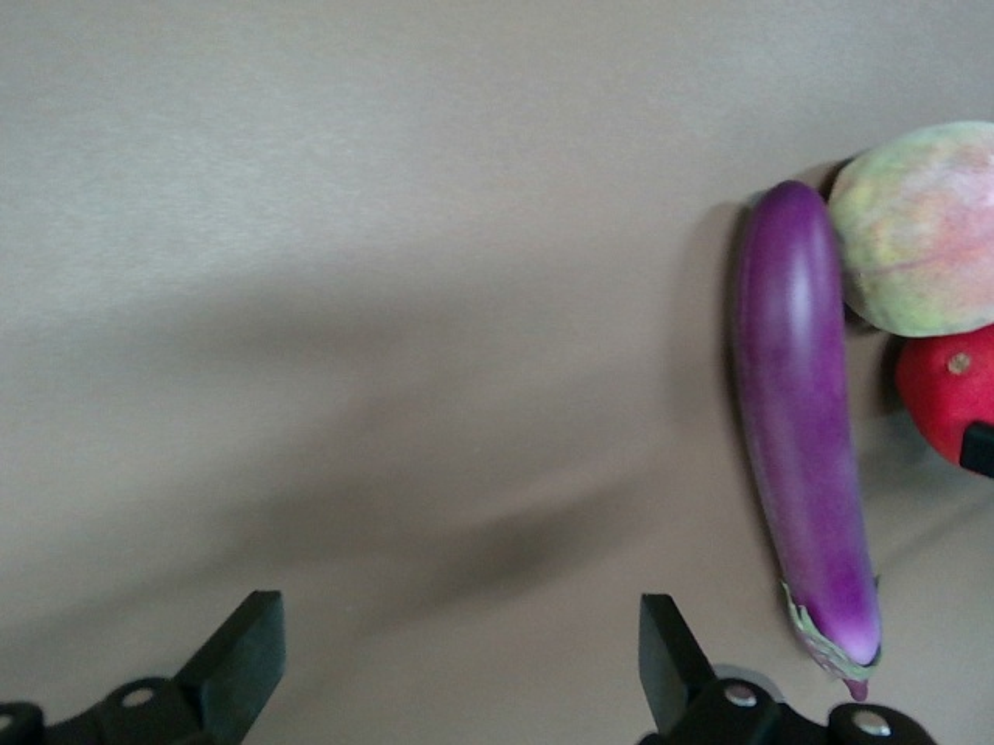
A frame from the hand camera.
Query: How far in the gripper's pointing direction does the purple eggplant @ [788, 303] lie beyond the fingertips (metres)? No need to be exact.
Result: 0.06 m.
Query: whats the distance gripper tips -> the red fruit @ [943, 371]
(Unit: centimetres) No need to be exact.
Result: 22 cm.
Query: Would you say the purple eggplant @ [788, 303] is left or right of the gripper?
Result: Right.
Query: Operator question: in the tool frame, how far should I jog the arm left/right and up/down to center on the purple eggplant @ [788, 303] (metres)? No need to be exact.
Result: Right by 0.11 m / up by 0.08 m.
